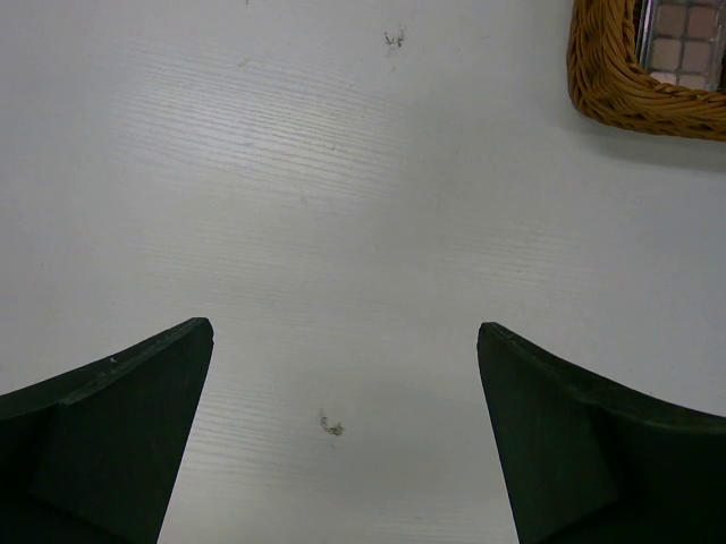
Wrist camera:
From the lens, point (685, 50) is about 11.3 inches away.
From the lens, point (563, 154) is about 12.3 inches away.
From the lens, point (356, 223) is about 12.0 inches away.
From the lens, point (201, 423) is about 11.8 inches away.
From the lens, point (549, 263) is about 12.4 inches away.
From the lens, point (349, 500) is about 12.1 inches away.
